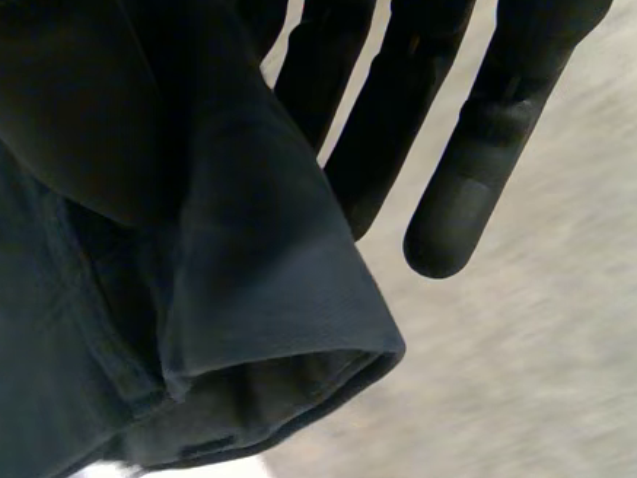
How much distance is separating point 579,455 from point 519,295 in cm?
17.5

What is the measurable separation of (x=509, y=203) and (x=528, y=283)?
0.085 meters

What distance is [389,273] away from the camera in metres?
0.646

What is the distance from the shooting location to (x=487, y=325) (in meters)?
0.625

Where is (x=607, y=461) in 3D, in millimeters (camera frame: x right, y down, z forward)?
(292, 227, 603)

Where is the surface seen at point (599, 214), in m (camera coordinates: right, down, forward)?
(0.279, -0.023, 0.602)

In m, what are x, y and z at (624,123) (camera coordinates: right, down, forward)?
(0.299, -0.113, 0.597)

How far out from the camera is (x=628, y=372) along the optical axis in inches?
23.56

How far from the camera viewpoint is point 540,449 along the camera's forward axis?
61.7 cm

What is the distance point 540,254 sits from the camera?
614mm

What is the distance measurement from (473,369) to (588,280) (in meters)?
0.146

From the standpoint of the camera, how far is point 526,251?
0.617 metres

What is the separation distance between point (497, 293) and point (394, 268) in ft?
0.361

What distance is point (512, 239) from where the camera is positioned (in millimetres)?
620

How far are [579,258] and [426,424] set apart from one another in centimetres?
23.7

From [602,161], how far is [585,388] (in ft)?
0.756

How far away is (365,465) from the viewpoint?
65.5cm

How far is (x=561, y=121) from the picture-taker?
608 millimetres
